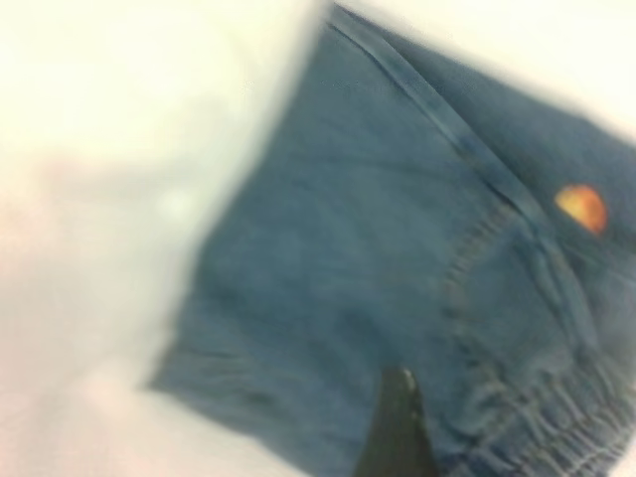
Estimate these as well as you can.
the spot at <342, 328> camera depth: 37.2 centimeters
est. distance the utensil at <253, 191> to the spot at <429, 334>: utensil not visible
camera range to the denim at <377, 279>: 36.9 centimeters
